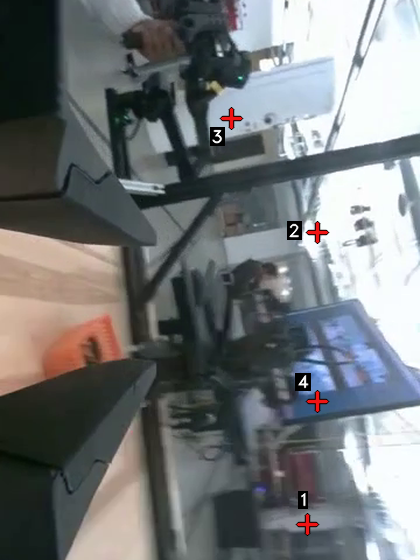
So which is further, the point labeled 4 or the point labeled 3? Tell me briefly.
Probably the point labeled 3.

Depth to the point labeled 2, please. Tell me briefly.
Approximately 415 centimetres.

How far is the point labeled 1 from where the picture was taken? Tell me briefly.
382 centimetres.

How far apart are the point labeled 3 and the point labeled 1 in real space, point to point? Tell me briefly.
That's roughly 421 centimetres.

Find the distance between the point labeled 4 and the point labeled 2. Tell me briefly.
About 327 centimetres, straight-line.

